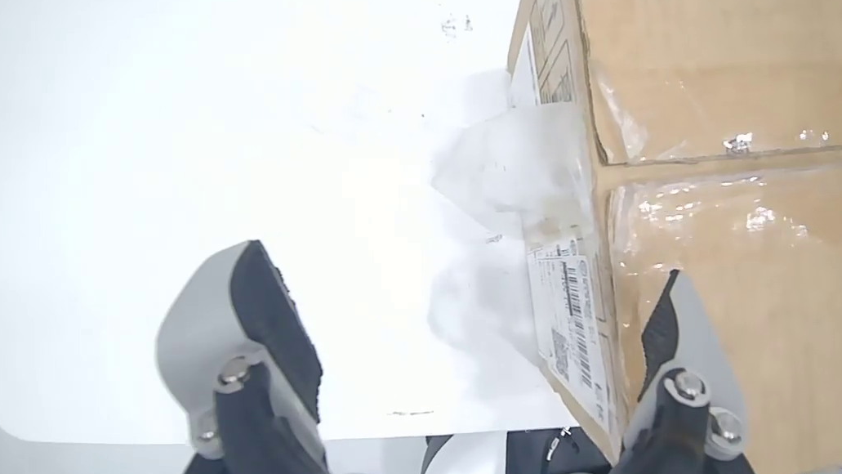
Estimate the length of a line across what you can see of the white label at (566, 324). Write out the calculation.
Physical size ≈ 8.5 cm
Opposite edges: (554, 244), (578, 402)
Size in pixels = √((578 - 554)² + (402 - 244)²) = 160 px
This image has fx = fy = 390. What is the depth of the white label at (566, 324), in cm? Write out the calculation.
Distance = focal length × physical size / size in pixels = 390 × 8.5 / 160 = 20.7 cm
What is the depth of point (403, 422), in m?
0.299
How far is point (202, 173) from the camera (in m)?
0.291
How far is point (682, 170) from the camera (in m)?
0.140
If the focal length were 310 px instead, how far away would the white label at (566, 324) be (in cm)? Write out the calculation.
Distance = focal length × physical size / size in pixels = 310 × 8.5 / 160 = 16.5 cm
